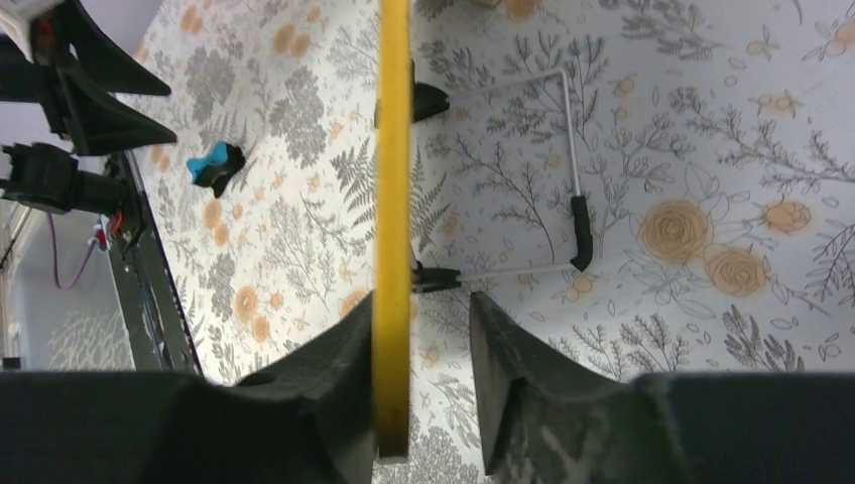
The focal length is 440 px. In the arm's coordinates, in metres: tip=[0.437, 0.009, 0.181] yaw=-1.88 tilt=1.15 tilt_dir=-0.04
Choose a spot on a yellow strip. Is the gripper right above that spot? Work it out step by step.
Yellow strip: pixel (390, 368)
Spot straight below the gripper: (568, 315)
Gap right in the image ≈ 0.032 m (as if seen from straight overhead; perspective puts the point's pixel left of the landing spot)
Gap up in the image ≈ -0.018 m
Image right, in the arm's axes = (cos(yaw), sin(yaw)) = (cos(-1.88), sin(-1.88)) = (-0.304, -0.953)
Image up, in the arm's axes = (-sin(yaw), cos(yaw)) = (0.953, -0.304)
Move = gap right × image right + gap up × image up = 0.032 × (-0.304, -0.953) + (-0.018) × (0.953, -0.304) = (-0.027, -0.025) m
New position = tip + move = (0.437, 0.009) + (-0.027, -0.025) = (0.410, -0.016) m
Length of the move = √((-0.027)² + (-0.025)²) = 0.037 m
Lined up (within 0.02 m)? 0.037 ≥ 0.02, so no
